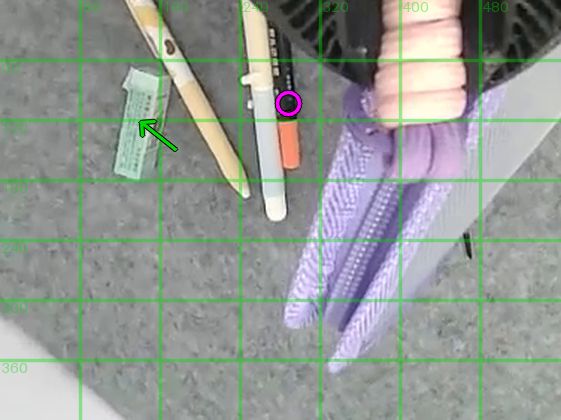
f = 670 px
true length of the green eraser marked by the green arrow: 6.0 centimetres.
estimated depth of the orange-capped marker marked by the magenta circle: 34.1 centimetres.
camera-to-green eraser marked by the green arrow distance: 34.9 centimetres.
